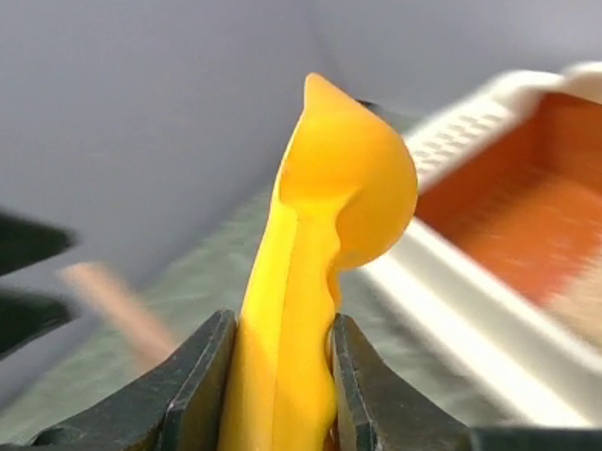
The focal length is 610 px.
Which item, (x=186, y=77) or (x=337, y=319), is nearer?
(x=337, y=319)

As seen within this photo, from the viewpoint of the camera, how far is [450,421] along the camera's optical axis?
0.083m

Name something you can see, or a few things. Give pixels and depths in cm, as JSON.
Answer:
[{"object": "scoop", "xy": [332, 195], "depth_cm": 18.5}]

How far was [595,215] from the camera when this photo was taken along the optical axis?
1.964 ft

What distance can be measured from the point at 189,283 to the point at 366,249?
63.3cm

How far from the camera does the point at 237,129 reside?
886 millimetres

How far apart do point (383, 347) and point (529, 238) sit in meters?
0.186

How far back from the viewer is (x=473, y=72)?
28.68 inches

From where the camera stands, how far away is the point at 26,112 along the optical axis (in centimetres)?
71.4

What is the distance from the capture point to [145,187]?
0.829 metres

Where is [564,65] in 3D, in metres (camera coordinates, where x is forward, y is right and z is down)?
(0.619, 0.269, -0.163)

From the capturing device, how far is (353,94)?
970mm

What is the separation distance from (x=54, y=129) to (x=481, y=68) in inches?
20.29

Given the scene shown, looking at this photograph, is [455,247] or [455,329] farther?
[455,247]

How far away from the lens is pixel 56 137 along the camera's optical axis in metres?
0.740

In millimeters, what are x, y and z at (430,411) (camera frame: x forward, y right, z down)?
(86, 19, 27)

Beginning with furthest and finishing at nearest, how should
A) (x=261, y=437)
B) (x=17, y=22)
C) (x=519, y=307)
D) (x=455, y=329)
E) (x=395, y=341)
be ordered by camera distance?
(x=17, y=22), (x=395, y=341), (x=455, y=329), (x=519, y=307), (x=261, y=437)

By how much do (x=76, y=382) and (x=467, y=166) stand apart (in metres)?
0.533
